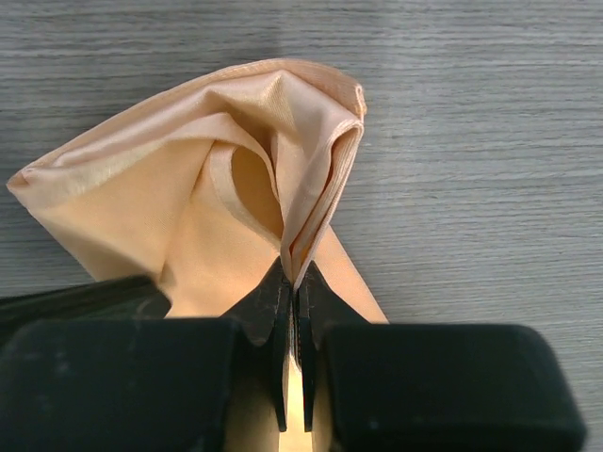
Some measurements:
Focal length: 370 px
Prompt: What distance separates the point at (263, 258) from the camera, in millimetres? Reply in plain English.
Response: The camera is separated from the point at (263, 258) by 161mm.

Prompt: How far is the point at (151, 249) from where the picture was taken, in millimetres? Reply in plain English.
Response: The point at (151, 249) has a depth from the camera of 151mm.

Prompt: How far off is the point at (374, 224) from whoever took this picture, in millimetres? Reply in plain English.
Response: Looking through the camera, the point at (374, 224) is about 165mm away.

Prompt: Please compare the point at (431, 99) and the point at (26, 382) and say which is nearer to the camera. Reply in plain English.
Response: When the point at (431, 99) and the point at (26, 382) are compared by distance to the camera, the closer is the point at (26, 382).

Prompt: Depth reading at the point at (510, 98), in millimetres? Reply in plain English.
Response: The photo places the point at (510, 98) at a depth of 146mm.

Prompt: How far into the scene is the point at (143, 68), counting from the camera, in millimetres? Reply in plain English.
Response: From the viewpoint of this photo, the point at (143, 68) is 131mm away.

